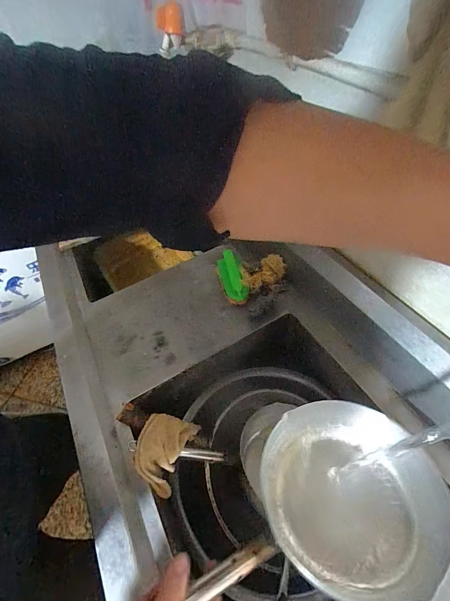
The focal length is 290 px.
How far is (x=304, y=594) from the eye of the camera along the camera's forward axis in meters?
0.474

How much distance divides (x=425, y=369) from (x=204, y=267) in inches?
20.89

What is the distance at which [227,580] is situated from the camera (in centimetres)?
33.0

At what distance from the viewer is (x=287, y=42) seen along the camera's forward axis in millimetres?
563

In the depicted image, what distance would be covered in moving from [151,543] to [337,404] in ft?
1.164

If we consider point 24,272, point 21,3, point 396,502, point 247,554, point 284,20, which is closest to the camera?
point 21,3

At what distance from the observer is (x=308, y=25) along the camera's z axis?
53.9 centimetres

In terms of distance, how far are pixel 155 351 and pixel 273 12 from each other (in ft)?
2.173

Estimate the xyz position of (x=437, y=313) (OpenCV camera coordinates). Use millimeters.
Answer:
(332, 20, 454)

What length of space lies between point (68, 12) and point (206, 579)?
484 millimetres

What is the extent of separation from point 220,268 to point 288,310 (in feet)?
0.684

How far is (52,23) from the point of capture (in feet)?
0.443

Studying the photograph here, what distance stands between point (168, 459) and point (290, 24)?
2.660ft

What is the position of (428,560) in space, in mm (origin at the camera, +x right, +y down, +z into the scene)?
(258, 328, 367)

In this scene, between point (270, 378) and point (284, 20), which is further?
point (270, 378)

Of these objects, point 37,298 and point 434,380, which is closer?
point 434,380

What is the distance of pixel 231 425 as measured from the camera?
2.108ft

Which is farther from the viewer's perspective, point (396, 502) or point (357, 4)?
point (396, 502)

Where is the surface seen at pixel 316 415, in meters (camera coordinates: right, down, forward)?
(0.152, 0.189, 0.479)

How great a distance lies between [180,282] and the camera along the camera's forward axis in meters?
0.771

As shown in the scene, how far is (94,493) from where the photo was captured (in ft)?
1.561

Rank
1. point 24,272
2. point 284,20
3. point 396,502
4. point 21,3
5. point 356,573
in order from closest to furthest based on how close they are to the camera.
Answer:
point 21,3 → point 356,573 → point 396,502 → point 284,20 → point 24,272

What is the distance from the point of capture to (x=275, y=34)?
544 millimetres
